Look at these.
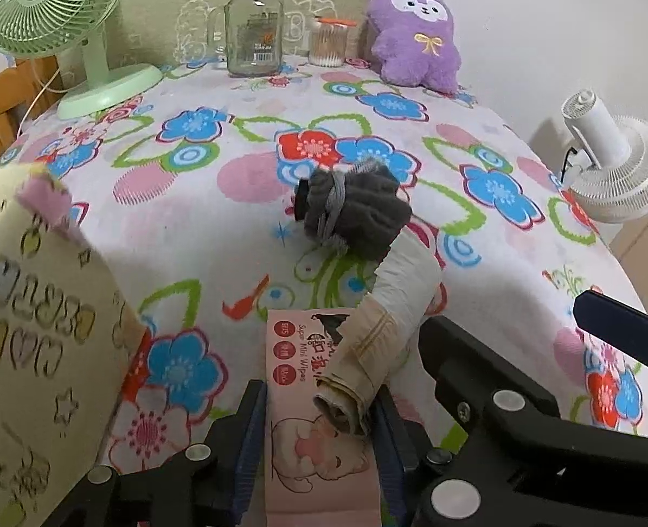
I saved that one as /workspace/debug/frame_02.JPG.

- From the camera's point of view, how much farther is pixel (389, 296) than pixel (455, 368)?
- Something like 0.040m.
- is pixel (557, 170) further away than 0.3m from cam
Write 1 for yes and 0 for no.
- 1
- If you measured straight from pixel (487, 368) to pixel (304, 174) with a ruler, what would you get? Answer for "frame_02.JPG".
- The distance is about 0.197m.
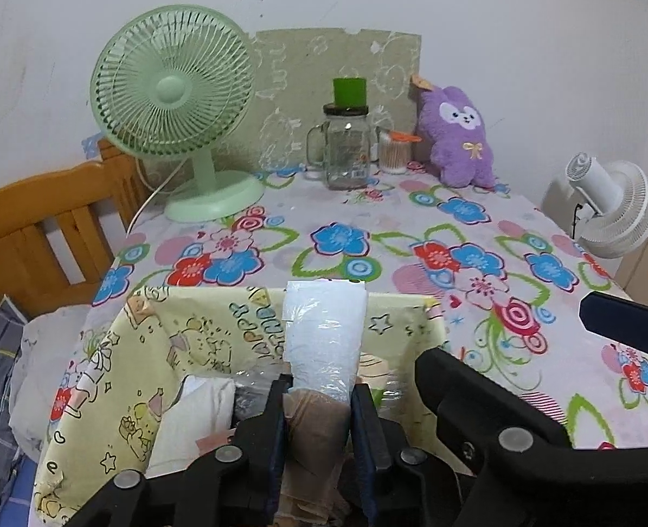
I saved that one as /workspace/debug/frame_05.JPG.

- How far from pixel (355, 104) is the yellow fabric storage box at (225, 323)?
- Close to 0.419m.
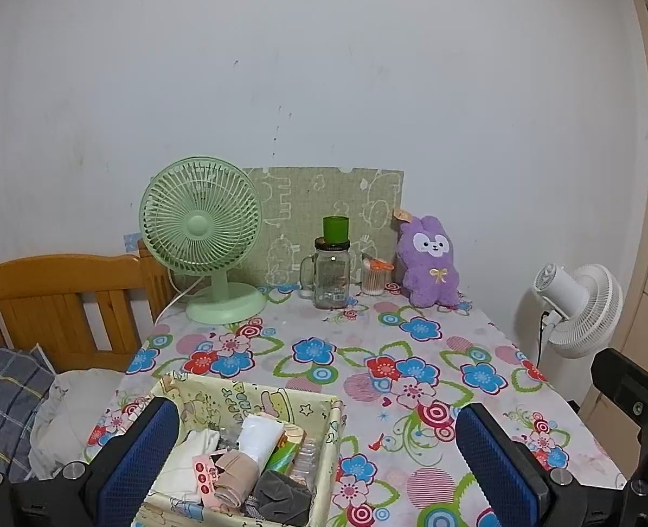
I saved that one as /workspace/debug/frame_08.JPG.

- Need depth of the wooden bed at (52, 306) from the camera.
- The wooden bed at (52, 306) sits about 0.723m away.
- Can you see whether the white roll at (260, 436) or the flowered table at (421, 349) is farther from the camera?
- It would be the flowered table.
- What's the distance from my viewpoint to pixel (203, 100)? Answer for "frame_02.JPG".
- 0.338m, roughly.
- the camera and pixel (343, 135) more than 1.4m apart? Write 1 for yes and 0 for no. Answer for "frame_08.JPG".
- 0
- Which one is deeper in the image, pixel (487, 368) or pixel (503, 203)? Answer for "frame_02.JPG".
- My answer is pixel (503, 203).
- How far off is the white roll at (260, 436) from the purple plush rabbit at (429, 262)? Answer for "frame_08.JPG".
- That's roughly 0.570m.
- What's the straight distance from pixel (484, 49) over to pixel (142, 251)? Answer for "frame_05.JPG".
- 0.775m
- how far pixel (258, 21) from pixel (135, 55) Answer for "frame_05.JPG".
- About 0.283m.
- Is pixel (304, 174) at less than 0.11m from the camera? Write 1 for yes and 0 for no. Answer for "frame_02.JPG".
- 0
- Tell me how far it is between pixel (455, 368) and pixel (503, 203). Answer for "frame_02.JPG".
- Around 0.220m.
